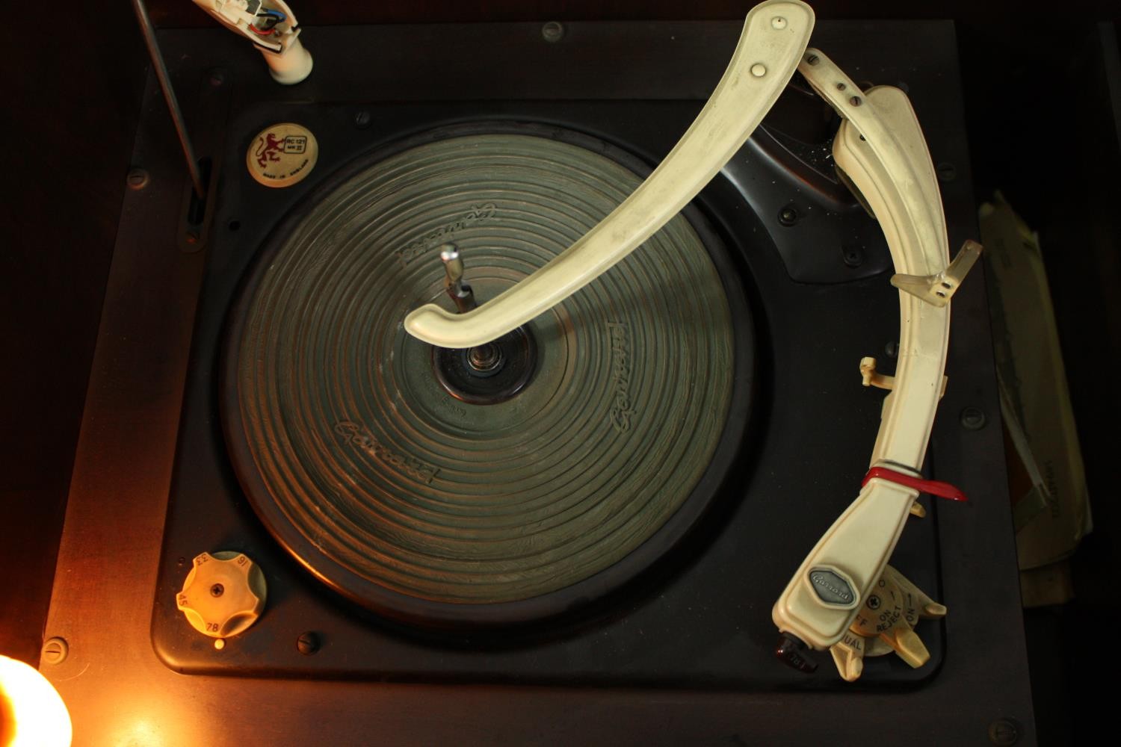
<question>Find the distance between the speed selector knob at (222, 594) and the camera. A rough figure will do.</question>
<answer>770 millimeters</answer>
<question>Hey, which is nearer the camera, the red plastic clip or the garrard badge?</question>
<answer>the red plastic clip</answer>
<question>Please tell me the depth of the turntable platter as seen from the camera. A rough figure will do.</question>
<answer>782 millimeters</answer>
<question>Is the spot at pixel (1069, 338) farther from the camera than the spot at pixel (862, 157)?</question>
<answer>yes</answer>
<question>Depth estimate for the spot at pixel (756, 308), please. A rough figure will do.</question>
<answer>830 millimeters</answer>
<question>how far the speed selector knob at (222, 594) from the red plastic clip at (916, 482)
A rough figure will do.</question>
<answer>318 millimeters</answer>
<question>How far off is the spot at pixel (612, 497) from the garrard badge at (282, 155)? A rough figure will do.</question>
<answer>262 millimeters</answer>
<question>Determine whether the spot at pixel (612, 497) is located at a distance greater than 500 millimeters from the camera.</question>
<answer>yes</answer>
